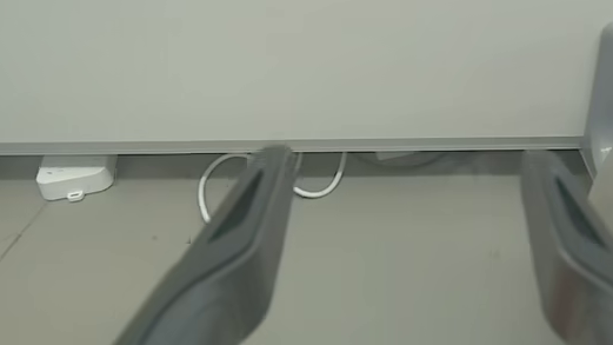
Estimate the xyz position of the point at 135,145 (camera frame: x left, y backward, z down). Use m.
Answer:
(0.221, -0.810, -0.038)

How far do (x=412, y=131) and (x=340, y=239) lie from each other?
6.38 inches

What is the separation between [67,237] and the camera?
801 mm

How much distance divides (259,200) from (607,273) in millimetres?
53

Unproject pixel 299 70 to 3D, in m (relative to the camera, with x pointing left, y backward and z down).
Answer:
(0.008, -0.690, -0.122)

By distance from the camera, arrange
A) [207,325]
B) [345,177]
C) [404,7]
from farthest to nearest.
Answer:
[345,177]
[404,7]
[207,325]

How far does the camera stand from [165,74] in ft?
2.388

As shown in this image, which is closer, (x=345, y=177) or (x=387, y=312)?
(x=387, y=312)

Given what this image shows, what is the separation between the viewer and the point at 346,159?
832mm

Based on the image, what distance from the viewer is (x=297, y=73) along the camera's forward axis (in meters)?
0.692

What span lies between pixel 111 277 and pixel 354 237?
0.289 m

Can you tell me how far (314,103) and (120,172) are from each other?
336 millimetres

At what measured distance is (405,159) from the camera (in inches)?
32.29

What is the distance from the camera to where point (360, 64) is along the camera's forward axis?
26.30 inches

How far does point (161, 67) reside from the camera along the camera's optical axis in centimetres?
72.2

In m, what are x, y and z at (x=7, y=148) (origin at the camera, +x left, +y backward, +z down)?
(0.397, -0.852, -0.034)

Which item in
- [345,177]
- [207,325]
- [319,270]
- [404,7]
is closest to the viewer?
[207,325]

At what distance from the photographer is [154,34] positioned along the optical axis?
693 mm

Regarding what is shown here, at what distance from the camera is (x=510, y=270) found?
64.4cm

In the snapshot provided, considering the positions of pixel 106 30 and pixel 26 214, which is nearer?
pixel 106 30

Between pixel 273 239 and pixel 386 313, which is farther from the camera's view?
pixel 386 313

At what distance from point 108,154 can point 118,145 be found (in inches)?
0.89

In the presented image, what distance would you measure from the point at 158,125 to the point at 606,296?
750 millimetres
